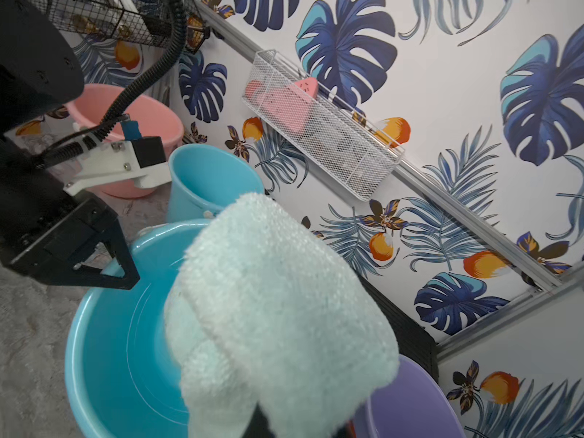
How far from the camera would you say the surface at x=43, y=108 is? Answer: 0.165 m.
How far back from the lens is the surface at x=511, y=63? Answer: 0.432 m.
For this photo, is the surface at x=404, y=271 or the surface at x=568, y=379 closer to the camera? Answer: The surface at x=568, y=379.
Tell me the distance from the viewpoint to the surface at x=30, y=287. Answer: 0.432 m.
